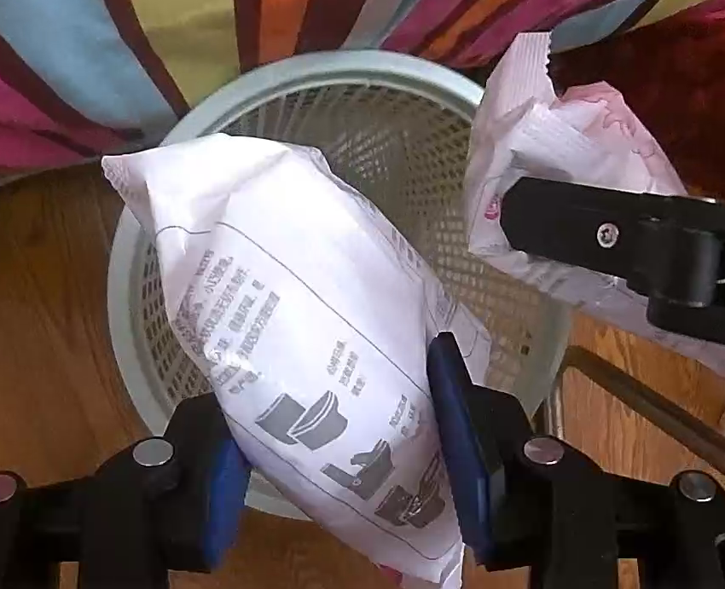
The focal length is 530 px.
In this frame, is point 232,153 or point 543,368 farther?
point 543,368

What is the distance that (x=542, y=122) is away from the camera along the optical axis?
0.113 meters

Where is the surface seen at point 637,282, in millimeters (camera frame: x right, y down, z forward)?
(49, -1, 85)

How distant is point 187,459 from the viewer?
0.082 meters

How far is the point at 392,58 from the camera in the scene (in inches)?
9.17

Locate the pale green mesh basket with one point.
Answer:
[347, 76]

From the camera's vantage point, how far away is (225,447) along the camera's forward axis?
0.287 ft

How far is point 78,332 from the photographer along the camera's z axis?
42.8 cm

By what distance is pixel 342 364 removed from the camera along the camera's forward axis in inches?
3.75

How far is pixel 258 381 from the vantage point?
8.7cm

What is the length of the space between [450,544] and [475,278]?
0.275 metres

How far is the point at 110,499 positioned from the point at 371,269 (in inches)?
2.58

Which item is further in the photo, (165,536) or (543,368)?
(543,368)

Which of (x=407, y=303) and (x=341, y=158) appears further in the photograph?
(x=341, y=158)

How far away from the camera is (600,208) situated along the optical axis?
0.310 ft

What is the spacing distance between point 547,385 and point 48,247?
0.416m

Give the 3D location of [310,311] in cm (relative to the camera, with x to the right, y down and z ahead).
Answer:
(-0.9, 0.3, 9.4)

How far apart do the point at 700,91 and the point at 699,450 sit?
0.864ft
